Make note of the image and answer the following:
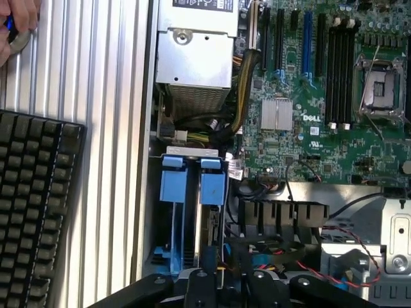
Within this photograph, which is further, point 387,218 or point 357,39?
point 357,39

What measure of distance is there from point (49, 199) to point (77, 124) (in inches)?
4.13

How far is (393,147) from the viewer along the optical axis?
1.209 feet

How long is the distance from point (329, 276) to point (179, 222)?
17.4 cm

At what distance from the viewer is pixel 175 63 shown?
0.205 meters

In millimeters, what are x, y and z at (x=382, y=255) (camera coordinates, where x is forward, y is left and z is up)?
(283, -201, -112)

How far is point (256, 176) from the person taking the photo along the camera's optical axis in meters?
0.351

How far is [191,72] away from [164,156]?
0.239 feet

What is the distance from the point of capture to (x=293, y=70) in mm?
358

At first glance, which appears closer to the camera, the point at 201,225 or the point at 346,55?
the point at 201,225

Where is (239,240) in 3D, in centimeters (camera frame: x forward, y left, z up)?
(25.0, -3.4, -8.3)

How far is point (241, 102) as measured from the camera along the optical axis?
0.277 meters

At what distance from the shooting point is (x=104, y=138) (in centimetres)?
36.6

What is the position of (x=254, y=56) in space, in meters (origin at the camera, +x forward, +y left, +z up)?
(0.277, -0.054, 0.111)

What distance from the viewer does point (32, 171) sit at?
325mm

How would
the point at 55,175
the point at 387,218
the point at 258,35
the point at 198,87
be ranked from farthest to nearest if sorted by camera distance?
the point at 258,35 > the point at 55,175 > the point at 387,218 > the point at 198,87

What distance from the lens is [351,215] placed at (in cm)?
33.5

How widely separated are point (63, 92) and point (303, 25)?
358 mm

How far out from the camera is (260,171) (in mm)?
354

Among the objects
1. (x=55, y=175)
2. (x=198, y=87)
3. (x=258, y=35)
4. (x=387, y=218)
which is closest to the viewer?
(x=198, y=87)

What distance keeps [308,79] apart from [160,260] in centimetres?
29.9

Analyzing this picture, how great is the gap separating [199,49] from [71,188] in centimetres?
26.3

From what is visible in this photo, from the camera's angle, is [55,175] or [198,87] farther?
[55,175]
